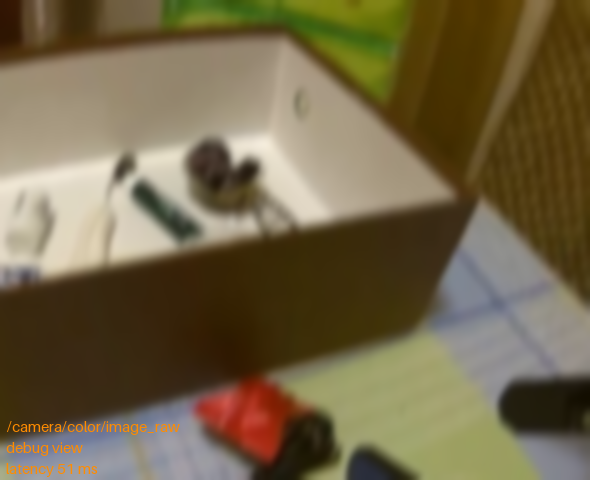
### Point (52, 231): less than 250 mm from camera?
Nope

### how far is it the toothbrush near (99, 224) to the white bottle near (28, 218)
55 mm

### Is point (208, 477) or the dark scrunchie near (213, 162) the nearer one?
Point (208, 477)

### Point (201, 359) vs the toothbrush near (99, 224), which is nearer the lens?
Point (201, 359)

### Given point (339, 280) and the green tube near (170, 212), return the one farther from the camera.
The green tube near (170, 212)

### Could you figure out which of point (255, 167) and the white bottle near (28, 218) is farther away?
Point (255, 167)

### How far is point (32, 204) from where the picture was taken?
397 mm

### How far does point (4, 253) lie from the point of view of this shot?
391 mm

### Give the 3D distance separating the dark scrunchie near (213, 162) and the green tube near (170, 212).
54 mm

